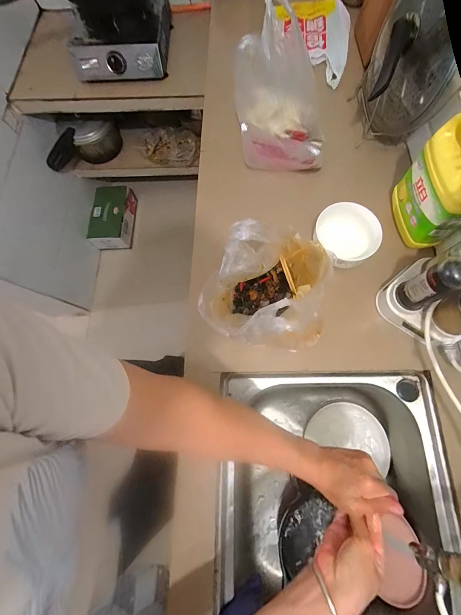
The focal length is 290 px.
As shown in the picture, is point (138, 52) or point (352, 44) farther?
point (138, 52)

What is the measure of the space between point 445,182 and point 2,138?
1313 mm

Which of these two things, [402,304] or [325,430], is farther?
[325,430]

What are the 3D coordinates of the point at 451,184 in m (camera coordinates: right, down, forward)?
(0.338, -0.187, 0.382)

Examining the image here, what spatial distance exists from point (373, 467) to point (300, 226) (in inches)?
21.34

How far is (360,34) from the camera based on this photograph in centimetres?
61.7

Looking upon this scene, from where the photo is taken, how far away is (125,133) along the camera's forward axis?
4.144 ft

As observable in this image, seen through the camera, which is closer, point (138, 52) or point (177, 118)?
point (138, 52)

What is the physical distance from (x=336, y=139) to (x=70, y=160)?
1091mm

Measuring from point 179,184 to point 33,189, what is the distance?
0.759 metres

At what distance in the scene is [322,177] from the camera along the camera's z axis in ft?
2.074

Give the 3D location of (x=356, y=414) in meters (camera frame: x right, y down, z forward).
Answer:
(0.284, 0.231, 0.649)

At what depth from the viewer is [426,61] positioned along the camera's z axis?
0.436 metres

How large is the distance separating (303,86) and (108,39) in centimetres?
73.1

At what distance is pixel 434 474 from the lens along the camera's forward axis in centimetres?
48.5

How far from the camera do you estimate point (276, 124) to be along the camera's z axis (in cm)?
61.6

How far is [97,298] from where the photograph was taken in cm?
145.2

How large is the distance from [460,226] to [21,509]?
62.6cm

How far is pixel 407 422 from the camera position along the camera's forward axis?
622mm

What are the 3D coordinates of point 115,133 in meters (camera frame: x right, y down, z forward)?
(-0.479, -0.741, 1.169)

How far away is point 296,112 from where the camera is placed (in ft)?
1.897

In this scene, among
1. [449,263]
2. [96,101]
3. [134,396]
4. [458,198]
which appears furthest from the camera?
[96,101]

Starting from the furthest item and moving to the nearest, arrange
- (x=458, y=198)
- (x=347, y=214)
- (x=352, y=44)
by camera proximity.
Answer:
1. (x=352, y=44)
2. (x=347, y=214)
3. (x=458, y=198)
